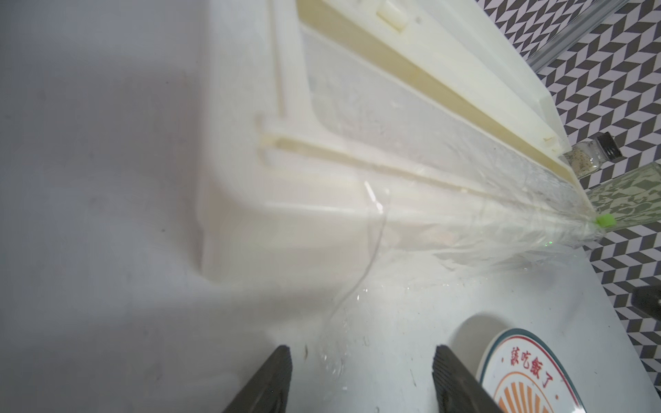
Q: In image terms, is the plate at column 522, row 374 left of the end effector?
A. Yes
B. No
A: B.
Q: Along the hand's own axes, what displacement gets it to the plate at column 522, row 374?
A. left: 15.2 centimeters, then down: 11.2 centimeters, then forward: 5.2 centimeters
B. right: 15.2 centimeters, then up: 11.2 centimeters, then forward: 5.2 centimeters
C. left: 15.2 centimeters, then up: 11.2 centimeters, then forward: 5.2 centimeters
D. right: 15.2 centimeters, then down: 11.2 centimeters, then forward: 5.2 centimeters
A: D.
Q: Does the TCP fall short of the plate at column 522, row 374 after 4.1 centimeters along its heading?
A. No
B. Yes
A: B.
